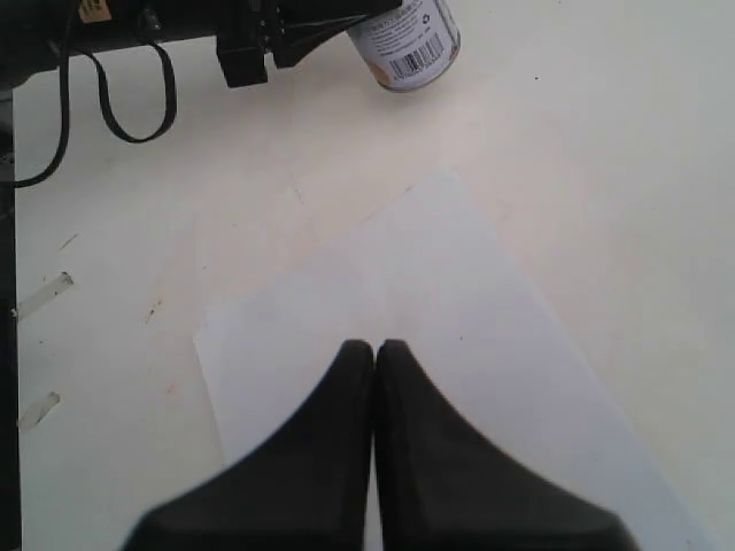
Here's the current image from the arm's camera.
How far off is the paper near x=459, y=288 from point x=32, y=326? 39.3 cm
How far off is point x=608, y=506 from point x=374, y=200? 24.6 cm
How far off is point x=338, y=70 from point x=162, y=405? 31.4 cm
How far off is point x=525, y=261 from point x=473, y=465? 30.1 cm
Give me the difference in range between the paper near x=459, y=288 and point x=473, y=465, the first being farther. 29.4 cm
